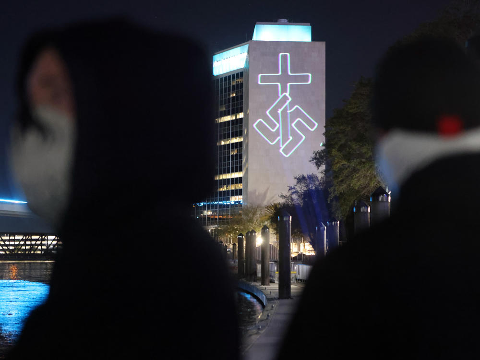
Before I do anything, I need to know how wide the black hood is. (Unit: cm)
~25.3 centimeters
